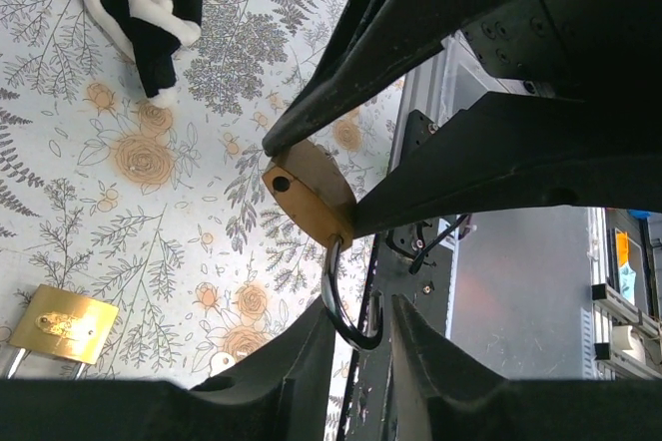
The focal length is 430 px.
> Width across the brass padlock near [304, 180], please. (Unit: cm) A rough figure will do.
4 centimetres
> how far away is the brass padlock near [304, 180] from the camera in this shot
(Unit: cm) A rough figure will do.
13 centimetres
